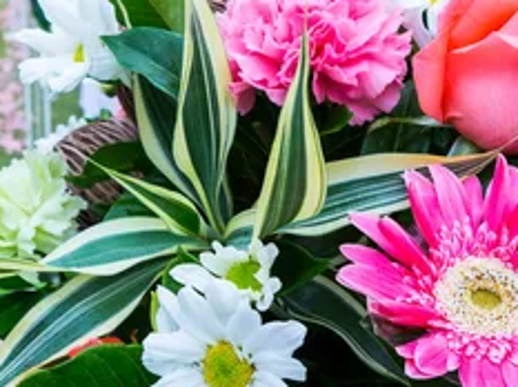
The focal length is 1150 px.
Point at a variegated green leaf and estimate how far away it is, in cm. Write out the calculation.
Pixel: (374, 187)
Edges: (281, 230), (487, 154)
Size in the image = √((487 − 281)² + (230 − 154)²) = 220 px
True size ≈ 7.8 cm
Distance from the camera = focal length × true size ÷ size in the image = 1150 × 7.8 ÷ 220 = 40.8 cm
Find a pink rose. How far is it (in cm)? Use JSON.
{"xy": [510, 58], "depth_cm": 40.2}
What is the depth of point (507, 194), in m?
0.381
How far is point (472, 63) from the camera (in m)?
0.406
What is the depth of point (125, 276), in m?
0.432
